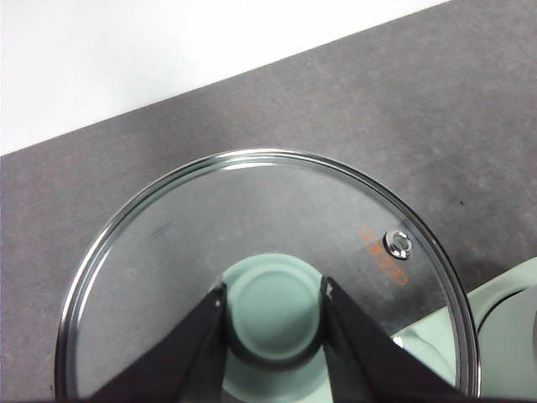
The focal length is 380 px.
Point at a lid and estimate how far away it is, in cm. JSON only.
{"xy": [299, 211], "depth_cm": 41.3}
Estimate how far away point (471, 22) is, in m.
0.582
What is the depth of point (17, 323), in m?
0.366
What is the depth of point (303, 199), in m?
0.414
